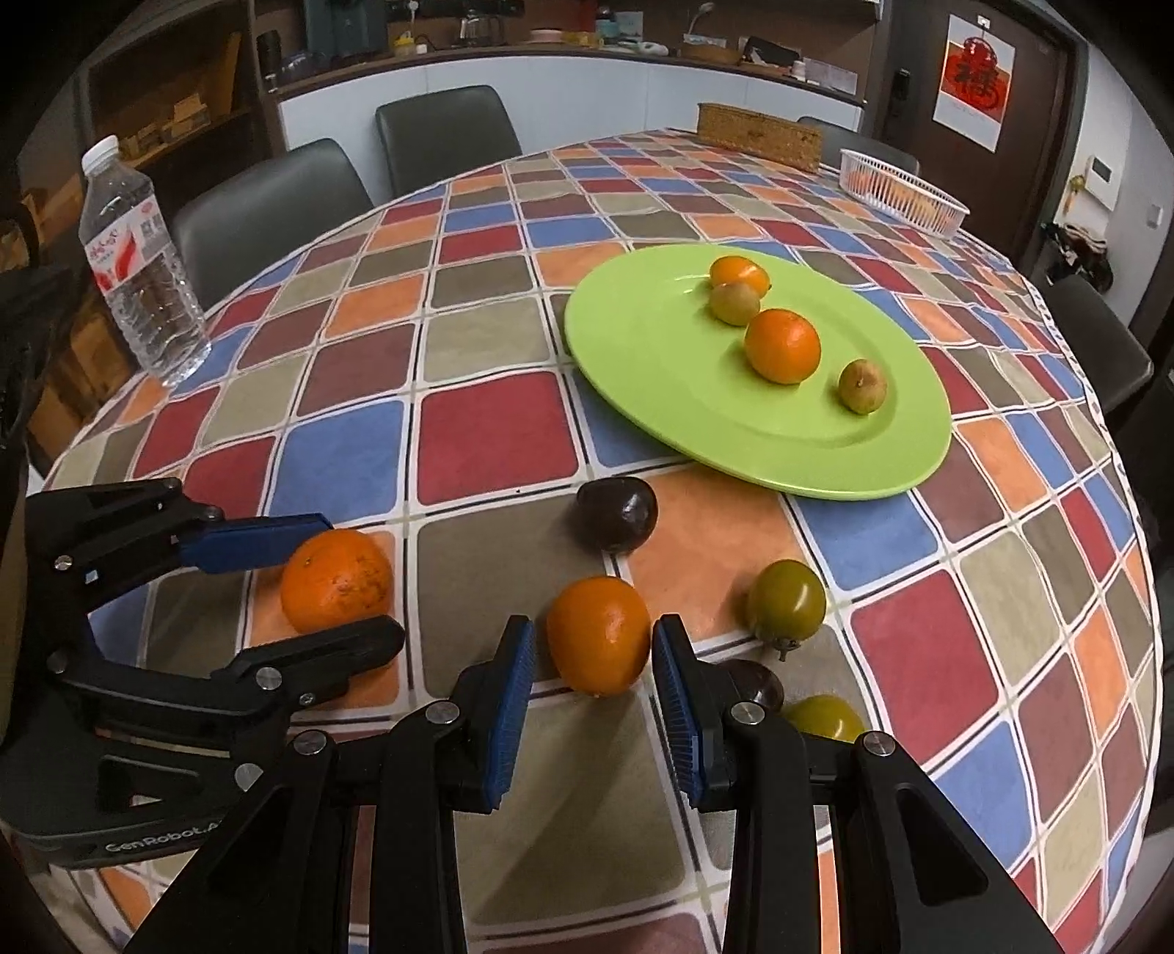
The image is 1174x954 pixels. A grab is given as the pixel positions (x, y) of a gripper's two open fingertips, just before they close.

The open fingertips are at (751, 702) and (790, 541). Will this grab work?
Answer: No

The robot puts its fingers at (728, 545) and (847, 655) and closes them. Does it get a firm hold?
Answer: Yes

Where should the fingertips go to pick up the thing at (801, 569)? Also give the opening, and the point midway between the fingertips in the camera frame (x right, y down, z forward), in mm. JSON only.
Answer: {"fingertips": [[726, 566], [823, 665]], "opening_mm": 49, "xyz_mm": [61, 37, 141]}

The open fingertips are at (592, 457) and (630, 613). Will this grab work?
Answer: Yes

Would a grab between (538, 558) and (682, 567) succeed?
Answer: No

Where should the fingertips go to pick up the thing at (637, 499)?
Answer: [[546, 519], [682, 534]]

